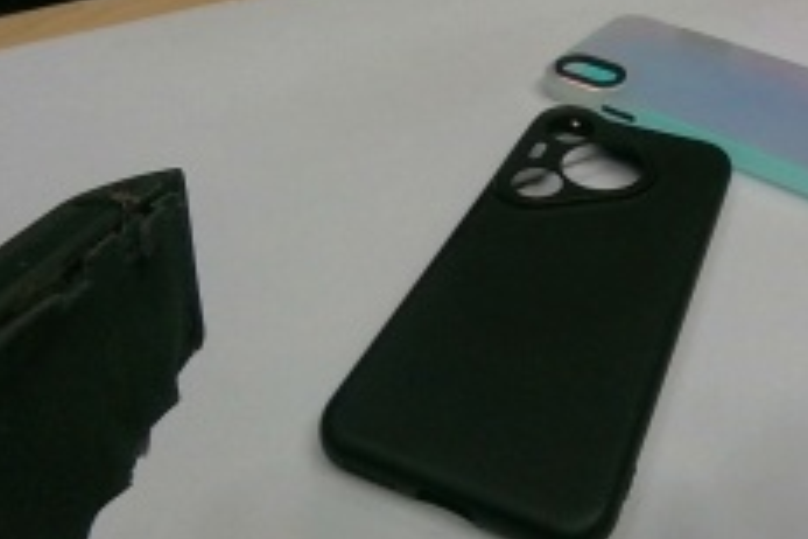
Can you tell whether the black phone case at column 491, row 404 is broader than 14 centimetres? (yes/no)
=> no
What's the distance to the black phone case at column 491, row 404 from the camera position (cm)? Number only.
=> 19.3
